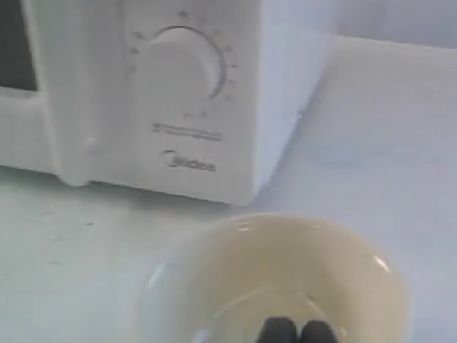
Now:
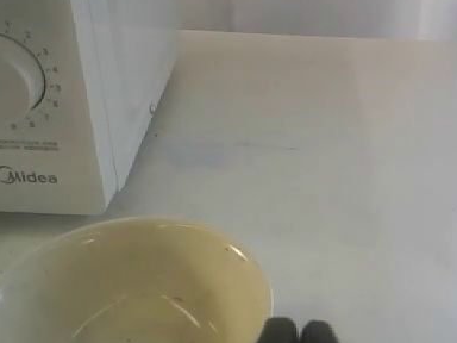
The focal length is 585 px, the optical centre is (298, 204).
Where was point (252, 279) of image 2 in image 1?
[392, 292]
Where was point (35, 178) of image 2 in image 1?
[196, 164]
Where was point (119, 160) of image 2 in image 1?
[270, 155]
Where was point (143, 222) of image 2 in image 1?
[292, 219]
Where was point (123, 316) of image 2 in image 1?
[260, 305]
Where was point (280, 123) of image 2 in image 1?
[423, 136]
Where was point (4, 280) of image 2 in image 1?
[166, 255]
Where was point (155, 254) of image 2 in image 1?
[298, 251]
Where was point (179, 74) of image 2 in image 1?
[327, 77]
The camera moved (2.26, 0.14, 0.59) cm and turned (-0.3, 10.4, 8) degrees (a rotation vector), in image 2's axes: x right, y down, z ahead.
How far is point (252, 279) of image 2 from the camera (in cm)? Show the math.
In image 1: (392, 292)
Lens distortion: small
With the camera's turn undone = (392, 292) rotated by (0.3, -10.4, -8) degrees = (296, 281)
Shift in x = 296 - 252 = 44 px
Pixels from centre = 296 - 298 = -2 px
Depth = (focal length * move right - pixels from centre * move ahead) / shift = (585 * 2.26 - (-2) * 0.59) / 44 = (1322.1 - (-1.18)) / 44 = 1323.28 / 44 = 30.1 cm
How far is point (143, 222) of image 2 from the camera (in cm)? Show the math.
In image 1: (292, 219)
Lens distortion: small
With the camera's turn undone = (292, 219) rotated by (0.3, -10.4, -8) degrees = (187, 224)
Shift in x = 187 - 143 = 44 px
Pixels from centre = 187 - 298 = -111 px
Depth = (focal length * move right - pixels from centre * move ahead) / shift = (585 * 2.26 - (-111) * 0.59) / 44 = (1322.1 - (-65.49)) / 44 = 1387.59 / 44 = 31.5 cm
